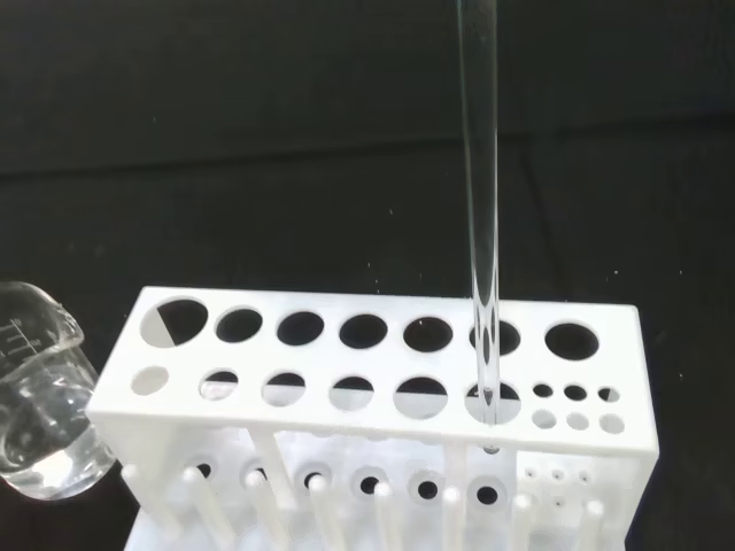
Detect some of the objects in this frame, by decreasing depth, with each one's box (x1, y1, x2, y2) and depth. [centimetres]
- glass beaker: [0, 282, 115, 499]; 34.8 cm
- white test tube rack: [87, 288, 658, 551]; 28.6 cm

